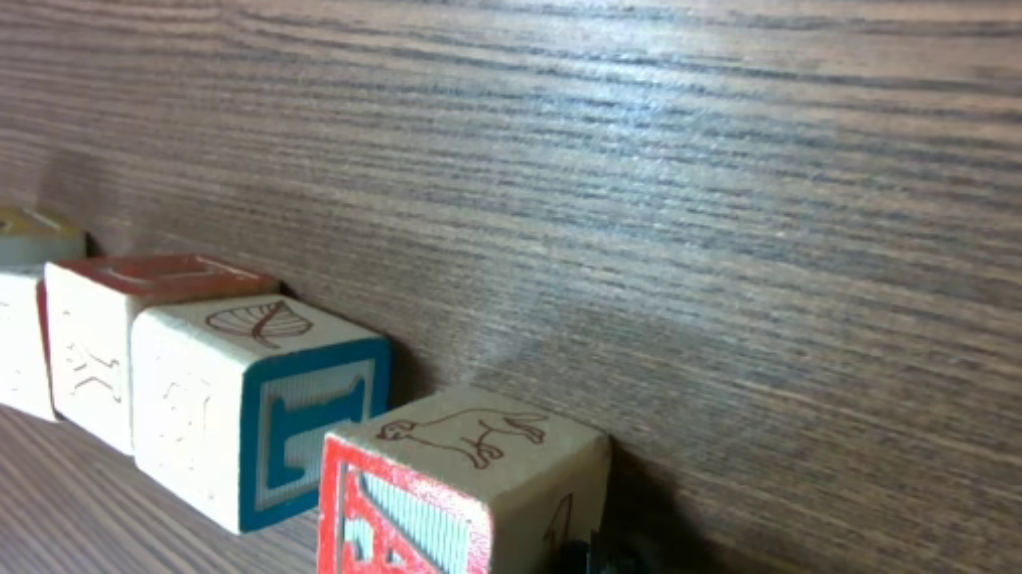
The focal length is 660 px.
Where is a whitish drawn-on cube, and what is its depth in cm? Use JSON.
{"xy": [466, 480], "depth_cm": 8.1}
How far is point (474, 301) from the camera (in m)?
0.111
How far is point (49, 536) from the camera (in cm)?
21.5
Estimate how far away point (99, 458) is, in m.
0.188
